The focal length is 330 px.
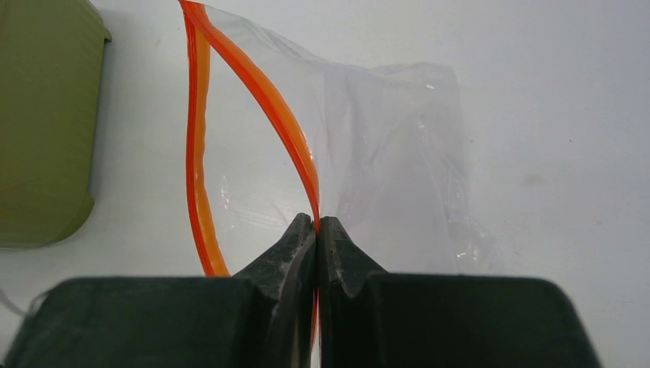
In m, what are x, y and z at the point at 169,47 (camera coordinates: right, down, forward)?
(-0.216, -0.191, 0.462)

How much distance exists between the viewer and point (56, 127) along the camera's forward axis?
0.353 m

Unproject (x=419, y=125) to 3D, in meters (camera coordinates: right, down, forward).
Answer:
(0.114, -0.067, 0.387)

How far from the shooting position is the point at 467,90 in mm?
388

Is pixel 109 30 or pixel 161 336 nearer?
pixel 161 336

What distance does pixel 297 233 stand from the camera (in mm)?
122

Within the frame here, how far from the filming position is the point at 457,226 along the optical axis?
1.143 ft

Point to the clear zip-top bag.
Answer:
(383,153)

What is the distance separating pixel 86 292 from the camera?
34 mm

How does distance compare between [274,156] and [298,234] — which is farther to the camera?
[274,156]

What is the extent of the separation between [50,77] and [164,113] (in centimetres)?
12.0

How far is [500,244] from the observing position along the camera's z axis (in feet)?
1.103

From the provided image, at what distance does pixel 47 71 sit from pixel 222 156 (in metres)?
0.198

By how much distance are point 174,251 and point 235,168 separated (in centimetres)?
11.9

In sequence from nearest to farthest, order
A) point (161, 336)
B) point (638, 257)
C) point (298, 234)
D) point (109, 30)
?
point (161, 336) < point (298, 234) < point (638, 257) < point (109, 30)

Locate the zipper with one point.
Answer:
(197,131)

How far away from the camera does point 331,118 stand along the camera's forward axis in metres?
0.403

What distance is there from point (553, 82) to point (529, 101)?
3.8cm

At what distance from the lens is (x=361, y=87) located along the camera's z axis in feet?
1.344
